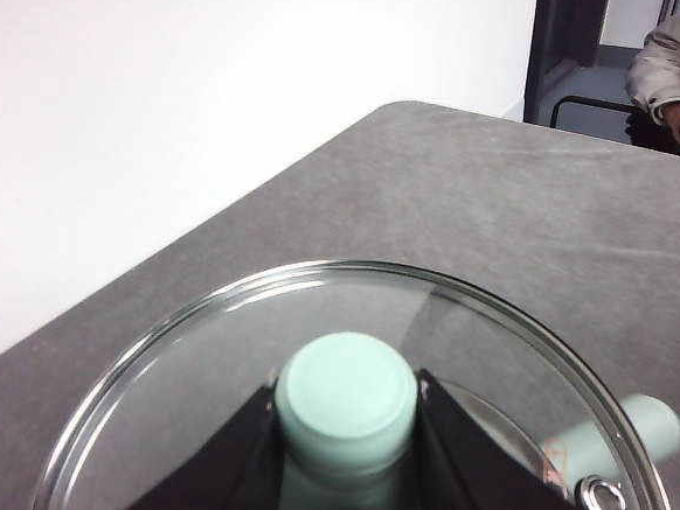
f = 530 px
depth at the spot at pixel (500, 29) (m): 1.112
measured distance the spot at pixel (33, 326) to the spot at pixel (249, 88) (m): 0.338
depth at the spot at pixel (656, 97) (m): 1.352
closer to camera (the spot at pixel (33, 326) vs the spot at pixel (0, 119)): spot at pixel (0, 119)
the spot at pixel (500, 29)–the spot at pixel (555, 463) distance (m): 1.133
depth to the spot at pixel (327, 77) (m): 0.723
